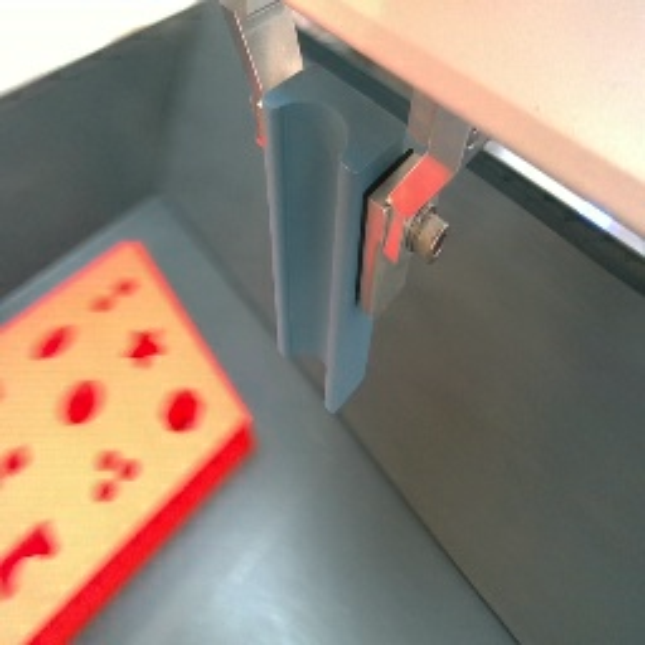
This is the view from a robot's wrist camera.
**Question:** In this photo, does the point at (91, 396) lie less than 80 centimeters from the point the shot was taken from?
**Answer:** yes

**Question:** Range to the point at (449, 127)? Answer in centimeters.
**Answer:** 9.6 centimeters, roughly.

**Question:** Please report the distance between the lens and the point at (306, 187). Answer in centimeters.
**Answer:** 13.2 centimeters or so.

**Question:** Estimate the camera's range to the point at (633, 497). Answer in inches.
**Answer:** It's 10.3 inches away.

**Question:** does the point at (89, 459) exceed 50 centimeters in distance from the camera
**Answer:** no

